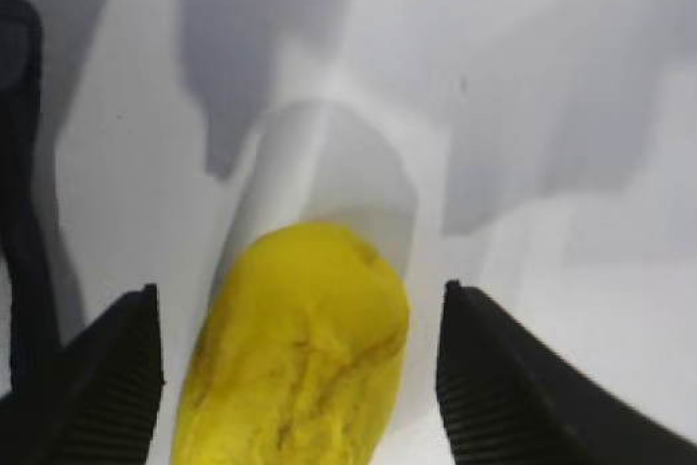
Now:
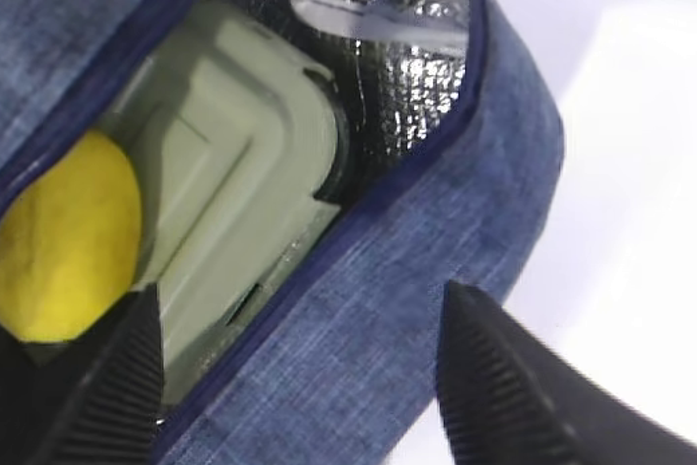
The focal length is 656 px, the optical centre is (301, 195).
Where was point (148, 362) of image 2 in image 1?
on the gripper
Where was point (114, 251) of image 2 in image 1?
out of view
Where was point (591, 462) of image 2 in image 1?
on the gripper
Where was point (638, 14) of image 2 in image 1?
out of view
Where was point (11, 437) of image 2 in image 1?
on the gripper
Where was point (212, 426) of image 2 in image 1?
out of view
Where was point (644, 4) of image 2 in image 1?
out of view
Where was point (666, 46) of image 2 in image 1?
out of view
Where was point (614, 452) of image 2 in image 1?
on the gripper
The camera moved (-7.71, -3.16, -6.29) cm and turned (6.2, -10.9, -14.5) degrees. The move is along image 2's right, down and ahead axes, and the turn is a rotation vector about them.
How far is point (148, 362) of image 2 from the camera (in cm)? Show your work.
Match in image 1: it moves with the camera, so can't triangulate
Depth: about 11.0 cm
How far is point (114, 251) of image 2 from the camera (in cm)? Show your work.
Match in image 1: out of view, so can't triangulate
Depth: about 20.3 cm
